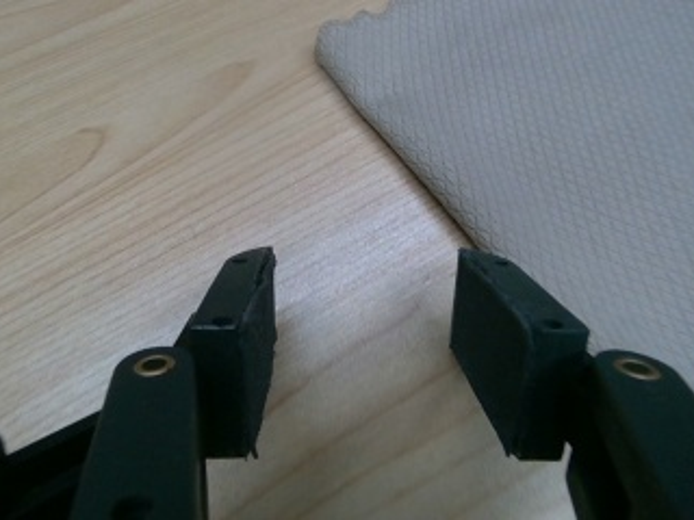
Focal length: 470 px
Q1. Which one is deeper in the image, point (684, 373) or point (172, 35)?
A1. point (172, 35)

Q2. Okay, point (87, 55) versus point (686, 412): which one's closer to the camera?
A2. point (686, 412)

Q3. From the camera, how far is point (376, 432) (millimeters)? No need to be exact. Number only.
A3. 103

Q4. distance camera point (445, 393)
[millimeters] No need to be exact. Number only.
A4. 107

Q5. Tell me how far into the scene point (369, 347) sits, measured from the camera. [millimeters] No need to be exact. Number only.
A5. 111

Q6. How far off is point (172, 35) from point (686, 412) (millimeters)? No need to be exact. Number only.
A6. 168

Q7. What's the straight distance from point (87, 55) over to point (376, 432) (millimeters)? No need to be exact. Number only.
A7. 149

